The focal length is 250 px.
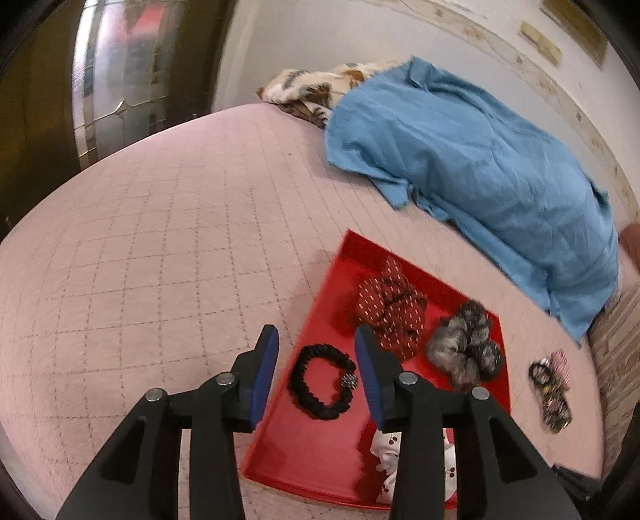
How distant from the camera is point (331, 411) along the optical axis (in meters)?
0.152

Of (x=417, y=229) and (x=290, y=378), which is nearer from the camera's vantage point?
(x=290, y=378)

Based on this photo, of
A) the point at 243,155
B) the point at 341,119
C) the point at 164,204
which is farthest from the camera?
the point at 341,119

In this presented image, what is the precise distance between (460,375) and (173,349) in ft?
0.818

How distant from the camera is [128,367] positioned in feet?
0.419

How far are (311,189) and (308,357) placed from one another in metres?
0.259

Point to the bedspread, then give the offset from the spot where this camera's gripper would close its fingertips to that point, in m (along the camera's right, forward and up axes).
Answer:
(160, 240), offset (-0.158, 0.080, 0.063)

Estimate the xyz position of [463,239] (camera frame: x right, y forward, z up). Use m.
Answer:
(0.302, 0.444, 0.060)

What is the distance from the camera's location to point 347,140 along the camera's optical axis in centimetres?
44.3

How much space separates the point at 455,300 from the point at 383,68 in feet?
2.141

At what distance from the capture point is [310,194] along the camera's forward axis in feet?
1.137

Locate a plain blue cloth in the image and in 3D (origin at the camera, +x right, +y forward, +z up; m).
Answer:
[460, 160], at (0.288, 0.400, 0.217)

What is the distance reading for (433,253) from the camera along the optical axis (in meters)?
0.360

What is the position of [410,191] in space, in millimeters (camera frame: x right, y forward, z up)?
(178, 435, 148)

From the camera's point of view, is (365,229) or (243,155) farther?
(243,155)

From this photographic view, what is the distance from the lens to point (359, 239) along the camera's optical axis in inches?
10.03

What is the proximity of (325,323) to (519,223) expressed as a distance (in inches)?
19.89

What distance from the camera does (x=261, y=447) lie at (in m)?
0.126

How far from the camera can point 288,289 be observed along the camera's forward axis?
225 millimetres
